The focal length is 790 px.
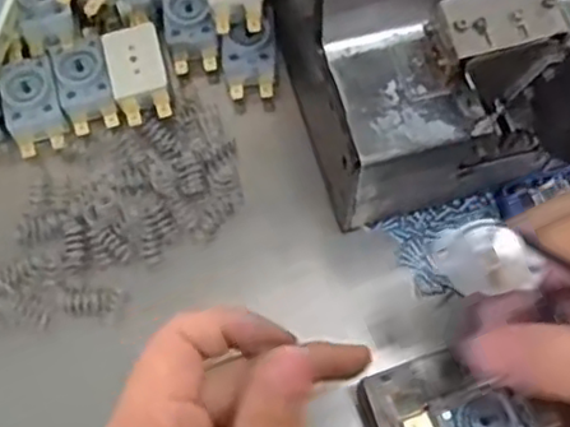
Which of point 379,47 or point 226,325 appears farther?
point 379,47

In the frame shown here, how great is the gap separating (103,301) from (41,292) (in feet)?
0.097

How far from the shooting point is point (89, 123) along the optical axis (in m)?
0.391

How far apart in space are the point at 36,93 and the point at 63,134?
23 mm

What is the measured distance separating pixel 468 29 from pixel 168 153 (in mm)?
161

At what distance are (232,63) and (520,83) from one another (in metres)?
0.148

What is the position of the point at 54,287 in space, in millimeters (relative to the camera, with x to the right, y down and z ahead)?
(-104, 33, 360)

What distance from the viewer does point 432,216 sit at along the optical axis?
0.372 meters

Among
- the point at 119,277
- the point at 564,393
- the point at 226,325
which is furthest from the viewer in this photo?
the point at 119,277

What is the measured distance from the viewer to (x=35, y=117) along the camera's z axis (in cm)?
38.3

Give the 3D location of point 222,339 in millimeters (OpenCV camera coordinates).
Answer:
(-22, 45, 280)

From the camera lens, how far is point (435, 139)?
303 millimetres

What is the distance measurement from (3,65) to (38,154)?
48 mm

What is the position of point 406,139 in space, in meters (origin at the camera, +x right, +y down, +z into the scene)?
(0.046, -0.028, 0.302)

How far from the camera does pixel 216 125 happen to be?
0.399 metres

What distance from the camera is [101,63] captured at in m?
0.388

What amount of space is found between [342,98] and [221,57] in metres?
0.105

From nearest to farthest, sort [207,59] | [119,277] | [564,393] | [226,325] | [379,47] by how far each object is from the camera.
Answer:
[564,393]
[226,325]
[379,47]
[119,277]
[207,59]

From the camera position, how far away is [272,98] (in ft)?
1.332

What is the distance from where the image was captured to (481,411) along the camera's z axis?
0.310m

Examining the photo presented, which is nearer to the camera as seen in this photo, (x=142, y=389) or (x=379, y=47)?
(x=142, y=389)

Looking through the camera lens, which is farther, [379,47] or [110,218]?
[110,218]

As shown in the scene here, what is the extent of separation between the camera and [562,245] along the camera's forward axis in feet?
0.864
